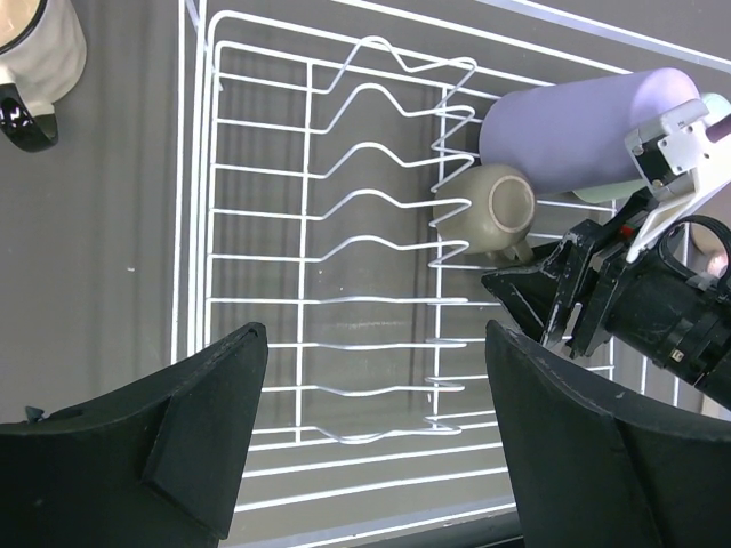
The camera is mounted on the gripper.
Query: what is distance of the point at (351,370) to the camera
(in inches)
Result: ~13.9 in
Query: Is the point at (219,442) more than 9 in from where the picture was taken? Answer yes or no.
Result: no
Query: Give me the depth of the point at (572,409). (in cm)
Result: ~8.1 cm
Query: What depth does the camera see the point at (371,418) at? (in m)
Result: ~0.360 m
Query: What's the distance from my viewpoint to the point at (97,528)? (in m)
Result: ~0.065 m
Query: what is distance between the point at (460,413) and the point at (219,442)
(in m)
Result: ~0.314 m
